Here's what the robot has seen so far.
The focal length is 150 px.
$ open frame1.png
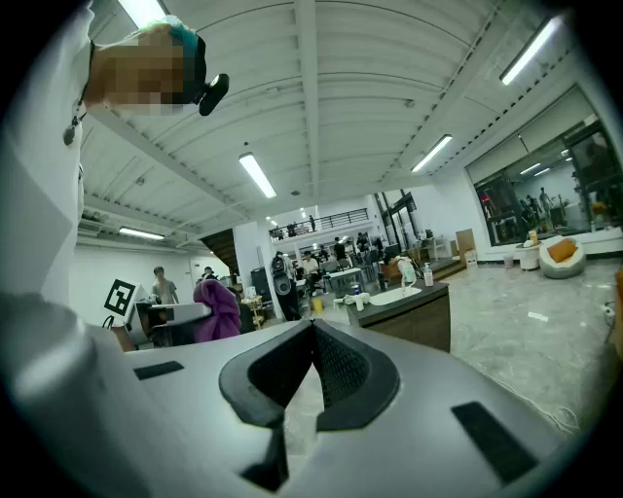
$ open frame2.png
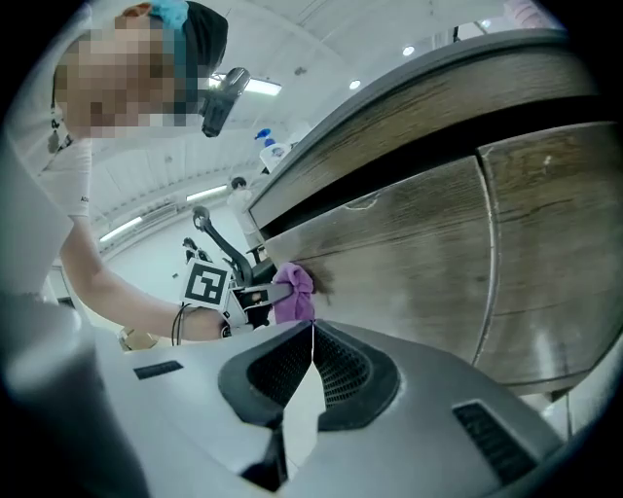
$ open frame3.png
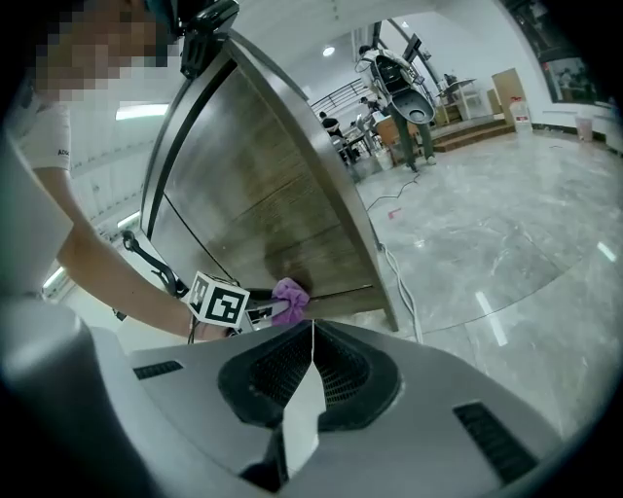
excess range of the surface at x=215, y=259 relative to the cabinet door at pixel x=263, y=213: 12 cm
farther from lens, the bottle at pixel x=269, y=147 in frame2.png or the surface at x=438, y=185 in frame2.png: The bottle at pixel x=269, y=147 in frame2.png
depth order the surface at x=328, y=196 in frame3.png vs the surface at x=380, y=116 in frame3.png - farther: The surface at x=380, y=116 in frame3.png
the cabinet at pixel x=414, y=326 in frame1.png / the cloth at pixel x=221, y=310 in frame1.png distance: 120 cm
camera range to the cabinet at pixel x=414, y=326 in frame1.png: 87 cm
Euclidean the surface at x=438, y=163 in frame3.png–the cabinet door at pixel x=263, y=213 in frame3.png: 192 cm
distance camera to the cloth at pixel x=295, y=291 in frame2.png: 28 cm
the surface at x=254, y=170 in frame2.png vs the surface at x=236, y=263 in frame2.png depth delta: 279 cm
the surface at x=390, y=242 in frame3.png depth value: 69 cm
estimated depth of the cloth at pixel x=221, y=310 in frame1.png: 21 cm
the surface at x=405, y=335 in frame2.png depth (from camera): 21 cm
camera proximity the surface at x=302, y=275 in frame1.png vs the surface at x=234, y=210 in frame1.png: The surface at x=234, y=210 in frame1.png
